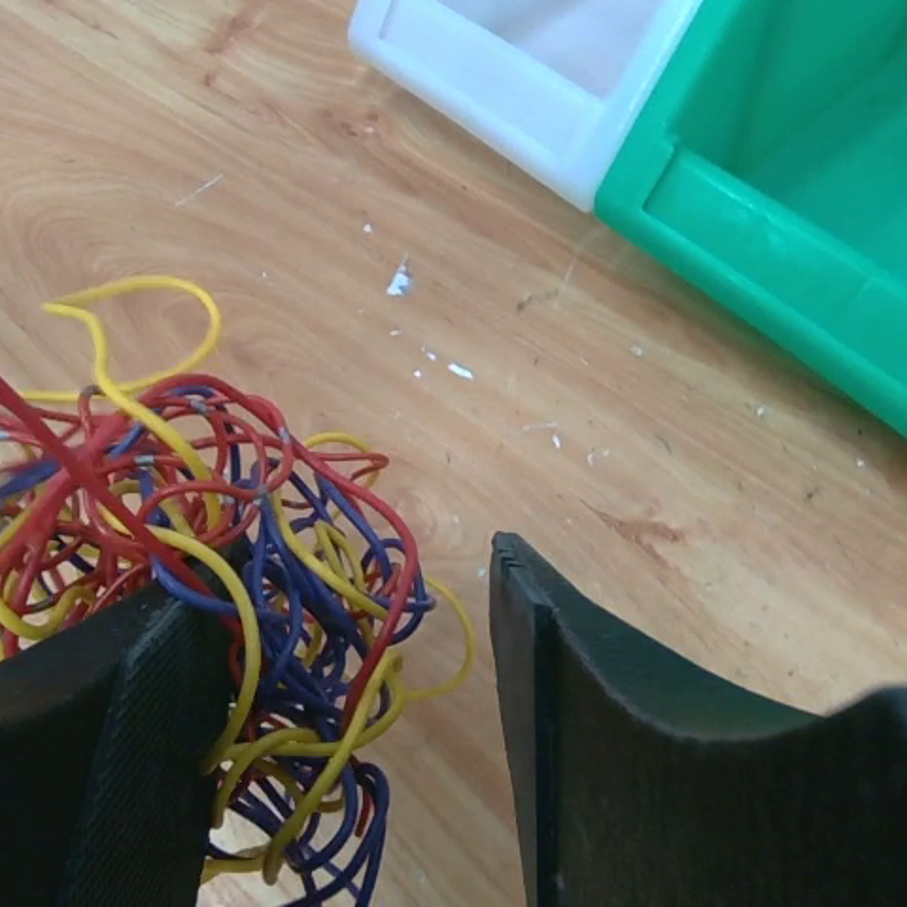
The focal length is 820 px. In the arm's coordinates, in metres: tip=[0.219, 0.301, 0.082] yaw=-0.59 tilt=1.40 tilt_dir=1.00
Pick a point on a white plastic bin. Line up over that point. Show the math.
White plastic bin: pixel (535, 70)
Going straight down, the gripper lands at: (412, 666)
Error right in the picture ≈ 0.045 m
Error up in the picture ≈ 0.168 m
Picture right, in the arm's axes = (cos(yaw), sin(yaw)) = (cos(-0.59), sin(-0.59)) = (0.831, -0.556)
Picture up, in the arm's axes = (-sin(yaw), cos(yaw)) = (0.556, 0.831)
Move = error right × picture right + error up × picture up = 0.045 × (0.831, -0.556) + 0.168 × (0.556, 0.831) = (0.131, 0.115) m
Goal = tip + move = (0.219, 0.301) + (0.131, 0.115) = (0.350, 0.416) m
Distance to move = √(0.131² + 0.115²) = 0.174 m
Lined up before the move (within 0.02 m)? 0.174 ≥ 0.02, so no
